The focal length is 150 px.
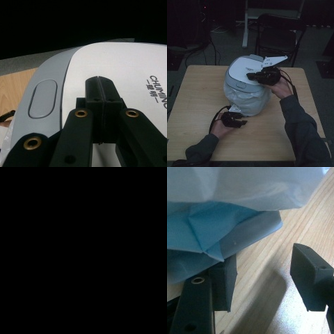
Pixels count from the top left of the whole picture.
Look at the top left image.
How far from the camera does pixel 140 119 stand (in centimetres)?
6.8

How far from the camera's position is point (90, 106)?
8.0 cm

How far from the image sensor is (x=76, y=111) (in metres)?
0.074

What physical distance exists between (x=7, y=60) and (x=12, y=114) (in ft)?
4.539

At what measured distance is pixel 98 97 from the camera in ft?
0.275

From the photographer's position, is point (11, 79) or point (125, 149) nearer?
point (125, 149)

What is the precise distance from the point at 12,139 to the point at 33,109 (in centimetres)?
2.6

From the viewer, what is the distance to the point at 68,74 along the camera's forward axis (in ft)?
0.497

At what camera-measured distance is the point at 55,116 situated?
113 millimetres

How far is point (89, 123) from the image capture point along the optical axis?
6.6cm

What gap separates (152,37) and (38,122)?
145.2 cm

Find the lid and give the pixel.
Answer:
(129, 69)

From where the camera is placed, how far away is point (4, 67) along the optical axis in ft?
4.635

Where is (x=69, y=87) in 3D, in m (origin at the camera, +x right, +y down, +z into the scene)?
(-0.013, 0.003, 0.137)

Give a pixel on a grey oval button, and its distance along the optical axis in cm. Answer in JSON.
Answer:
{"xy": [42, 97], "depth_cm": 12.8}

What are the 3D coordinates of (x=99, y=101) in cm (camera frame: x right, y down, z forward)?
(0.8, 1.0, 7.9)

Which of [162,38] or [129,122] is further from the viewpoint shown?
[162,38]

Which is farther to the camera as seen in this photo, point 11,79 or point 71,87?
point 11,79
